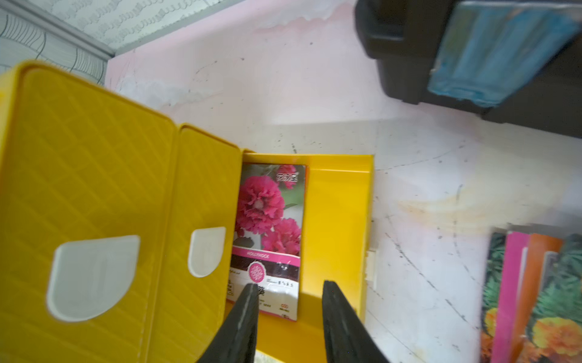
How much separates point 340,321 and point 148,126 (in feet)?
0.481

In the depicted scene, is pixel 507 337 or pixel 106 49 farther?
pixel 106 49

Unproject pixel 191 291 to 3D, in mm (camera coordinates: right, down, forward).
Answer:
(-80, 87, 168)

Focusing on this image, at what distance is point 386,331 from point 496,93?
0.213m

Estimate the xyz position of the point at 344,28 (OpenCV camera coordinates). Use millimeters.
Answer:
(74, -184, 268)

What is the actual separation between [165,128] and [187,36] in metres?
0.383

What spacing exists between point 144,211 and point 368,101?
0.798 ft

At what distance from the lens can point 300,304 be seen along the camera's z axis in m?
0.242

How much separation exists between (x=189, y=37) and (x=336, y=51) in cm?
31.9

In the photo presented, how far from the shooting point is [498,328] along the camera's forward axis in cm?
16.8

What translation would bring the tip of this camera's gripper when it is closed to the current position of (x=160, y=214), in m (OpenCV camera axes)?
(-0.089, -0.028, 0.045)

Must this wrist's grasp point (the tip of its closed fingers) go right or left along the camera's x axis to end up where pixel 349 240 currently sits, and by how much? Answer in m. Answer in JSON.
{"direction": "right", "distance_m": 0.067}

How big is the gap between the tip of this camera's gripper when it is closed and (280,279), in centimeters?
17.1

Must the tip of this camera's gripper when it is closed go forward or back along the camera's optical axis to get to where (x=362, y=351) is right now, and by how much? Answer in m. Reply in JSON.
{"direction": "back", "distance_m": 0.037}

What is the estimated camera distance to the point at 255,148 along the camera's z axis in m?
0.307

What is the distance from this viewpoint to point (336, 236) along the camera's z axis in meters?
0.233

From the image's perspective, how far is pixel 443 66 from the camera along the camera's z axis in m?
0.127

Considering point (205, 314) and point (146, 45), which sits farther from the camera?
point (146, 45)

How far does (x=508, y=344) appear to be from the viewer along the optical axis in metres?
0.163

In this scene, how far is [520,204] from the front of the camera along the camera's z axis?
0.577ft

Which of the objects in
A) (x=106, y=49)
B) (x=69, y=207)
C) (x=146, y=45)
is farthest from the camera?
(x=106, y=49)

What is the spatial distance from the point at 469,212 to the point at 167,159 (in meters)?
0.262

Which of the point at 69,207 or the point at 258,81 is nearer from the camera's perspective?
the point at 69,207

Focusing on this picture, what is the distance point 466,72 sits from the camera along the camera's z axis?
0.123 metres

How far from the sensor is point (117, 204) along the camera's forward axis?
11.8 cm

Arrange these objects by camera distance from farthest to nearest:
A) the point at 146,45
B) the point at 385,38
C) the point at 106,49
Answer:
the point at 106,49, the point at 146,45, the point at 385,38

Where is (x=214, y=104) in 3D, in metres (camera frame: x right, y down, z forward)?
(-0.128, -0.120, 0.355)
